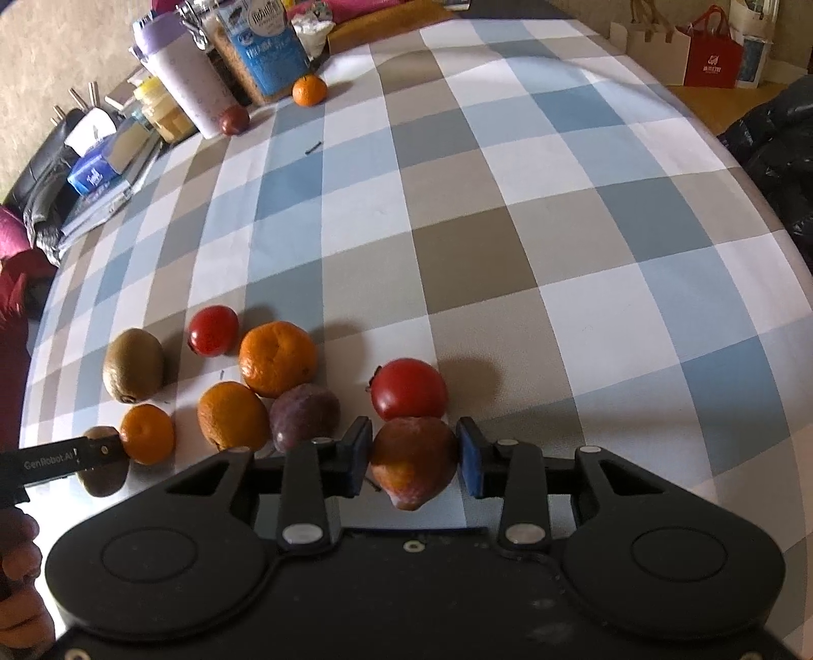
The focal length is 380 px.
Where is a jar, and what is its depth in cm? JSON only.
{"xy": [162, 110], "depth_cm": 36.9}
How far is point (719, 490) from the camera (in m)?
0.131
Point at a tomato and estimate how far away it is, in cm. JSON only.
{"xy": [405, 388], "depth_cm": 16.5}
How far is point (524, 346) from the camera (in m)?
0.190
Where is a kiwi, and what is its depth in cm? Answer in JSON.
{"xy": [133, 360], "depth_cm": 21.2}
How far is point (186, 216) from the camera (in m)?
0.325
